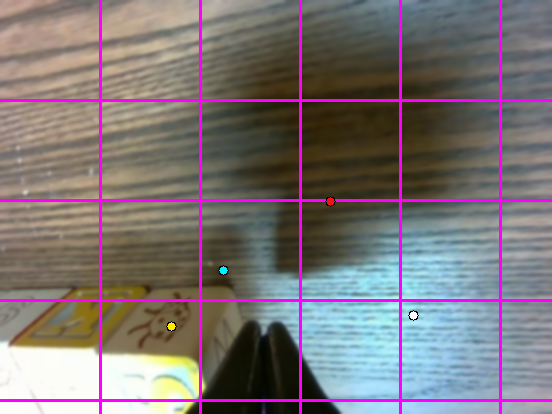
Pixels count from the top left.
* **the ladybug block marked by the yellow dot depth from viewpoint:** 10.2 cm.
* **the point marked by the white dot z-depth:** 10.8 cm.
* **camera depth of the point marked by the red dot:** 9.9 cm.
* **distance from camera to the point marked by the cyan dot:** 11.4 cm.
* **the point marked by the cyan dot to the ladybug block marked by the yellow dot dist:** 2.2 cm.
